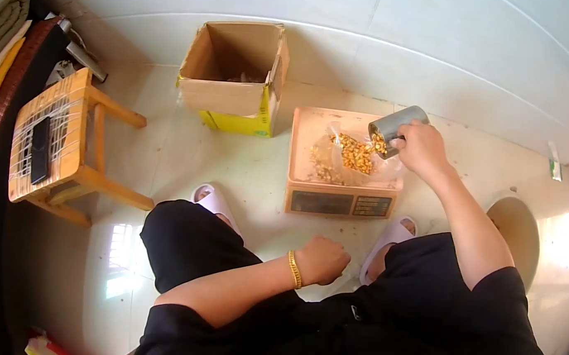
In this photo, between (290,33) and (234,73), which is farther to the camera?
(234,73)

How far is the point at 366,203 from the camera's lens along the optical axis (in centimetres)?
72.4

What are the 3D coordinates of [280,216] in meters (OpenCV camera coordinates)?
(-0.011, 0.119, 0.776)

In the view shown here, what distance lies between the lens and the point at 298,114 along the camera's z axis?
725 millimetres

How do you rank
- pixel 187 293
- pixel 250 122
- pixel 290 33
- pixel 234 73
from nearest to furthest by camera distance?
pixel 187 293, pixel 290 33, pixel 250 122, pixel 234 73

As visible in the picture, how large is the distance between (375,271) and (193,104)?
2.300 ft

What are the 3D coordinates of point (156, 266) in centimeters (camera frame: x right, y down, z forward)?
(-18.0, 12.9, 31.3)

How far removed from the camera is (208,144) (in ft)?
2.721

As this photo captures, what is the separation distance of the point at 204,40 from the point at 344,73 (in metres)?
0.465

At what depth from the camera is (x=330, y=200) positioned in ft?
2.361

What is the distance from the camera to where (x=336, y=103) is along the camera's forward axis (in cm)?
92.9

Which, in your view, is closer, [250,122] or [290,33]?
[290,33]

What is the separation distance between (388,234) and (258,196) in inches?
16.58

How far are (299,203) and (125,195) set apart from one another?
18.85 inches

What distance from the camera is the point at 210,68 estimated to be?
748 millimetres

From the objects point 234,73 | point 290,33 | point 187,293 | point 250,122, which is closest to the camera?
point 187,293

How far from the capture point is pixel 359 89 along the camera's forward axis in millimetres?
863

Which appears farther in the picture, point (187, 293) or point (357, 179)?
point (357, 179)

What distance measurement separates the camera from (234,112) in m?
0.608

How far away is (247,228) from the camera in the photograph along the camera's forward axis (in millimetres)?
775

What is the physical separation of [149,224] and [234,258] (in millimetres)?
135

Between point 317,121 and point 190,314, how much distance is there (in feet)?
1.999

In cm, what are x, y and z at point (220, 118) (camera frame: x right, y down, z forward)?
(-19.3, -17.5, 73.6)
